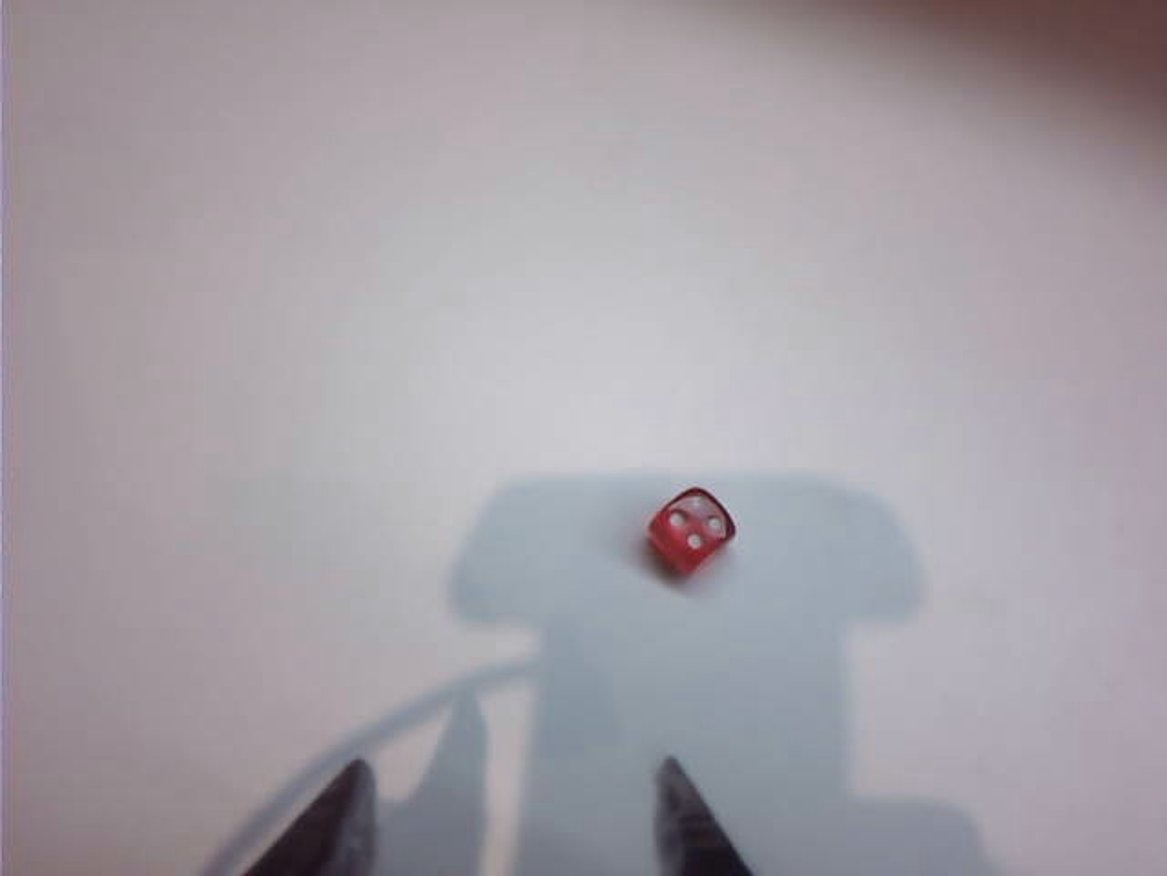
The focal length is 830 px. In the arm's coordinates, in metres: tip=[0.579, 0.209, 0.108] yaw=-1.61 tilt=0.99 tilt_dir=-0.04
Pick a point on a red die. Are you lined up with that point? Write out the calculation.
Red die: pixel (690, 528)
Where the gripper would land, going straight down: (540, 781)
Error right in the image ≈ 0.025 m
Error up in the image ≈ 0.041 m
Image right, in the arm's axes = (cos(yaw), sin(yaw)) = (cos(-1.61), sin(-1.61)) = (-0.039, -0.999)
Image up, in the arm's axes = (-sin(yaw), cos(yaw)) = (0.999, -0.039)
Move = error right · image right + error up · image up = 0.025 · (-0.039, -0.999) + 0.041 · (0.999, -0.039) = (0.040, -0.027) m
New position = tip + move = (0.579, 0.209) + (0.040, -0.027) = (0.619, 0.182) m
Distance to move = √(0.040² + (-0.027)²) = 0.048 m
Lined up (within 0.02 m)? 0.048 ≥ 0.02, so no
